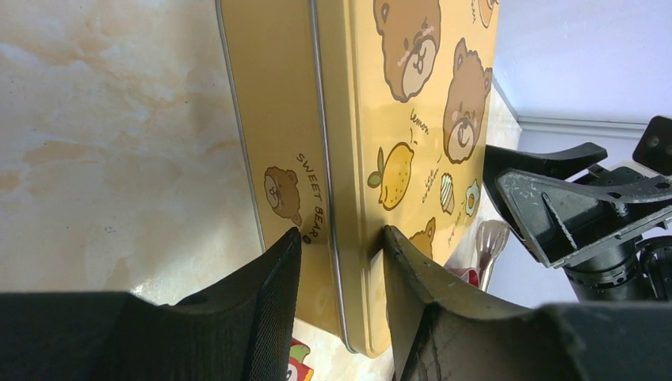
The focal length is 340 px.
more distant: pixel (572,106) or pixel (121,225): pixel (572,106)
more distant: pixel (318,340) or pixel (635,279): pixel (635,279)
more distant: pixel (9,192) or pixel (238,122): pixel (238,122)
camera-to-pixel (49,198) distance: 10cm
pixel (121,225) to pixel (635,279) dist: 37cm
pixel (49,198) to pixel (572,106) dist: 83cm
